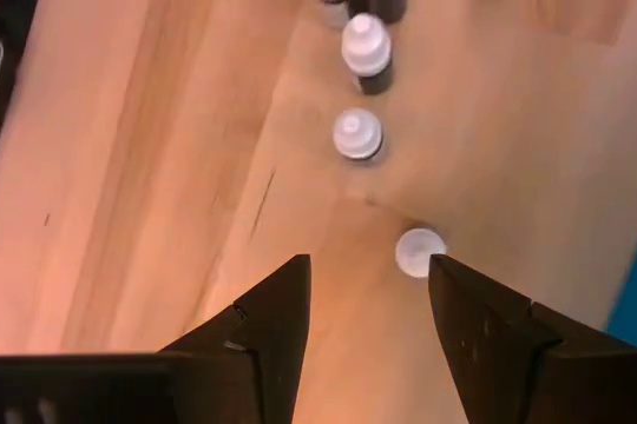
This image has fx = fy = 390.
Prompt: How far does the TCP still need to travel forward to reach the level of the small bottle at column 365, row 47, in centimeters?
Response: 4.9 centimeters from the fingertips.

